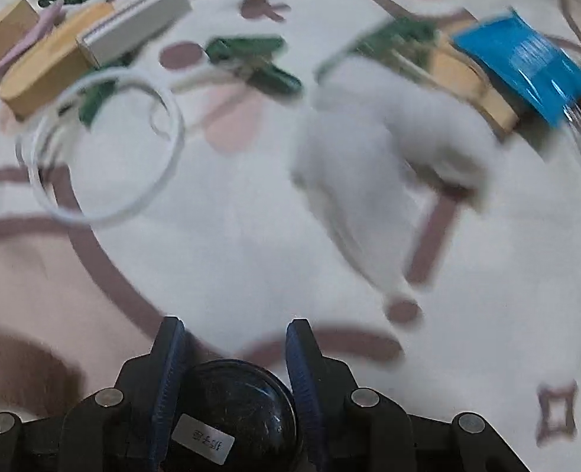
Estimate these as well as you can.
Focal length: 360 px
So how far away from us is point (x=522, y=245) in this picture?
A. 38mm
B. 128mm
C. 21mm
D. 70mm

B.

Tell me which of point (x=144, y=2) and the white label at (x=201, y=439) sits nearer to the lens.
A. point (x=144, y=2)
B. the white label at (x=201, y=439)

B.

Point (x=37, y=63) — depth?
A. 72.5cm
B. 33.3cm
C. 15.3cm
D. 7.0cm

C.

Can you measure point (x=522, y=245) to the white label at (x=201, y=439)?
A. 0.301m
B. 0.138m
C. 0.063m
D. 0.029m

B.

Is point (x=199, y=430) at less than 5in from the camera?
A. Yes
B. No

A.

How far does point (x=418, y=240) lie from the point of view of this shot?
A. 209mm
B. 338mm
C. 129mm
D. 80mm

C.

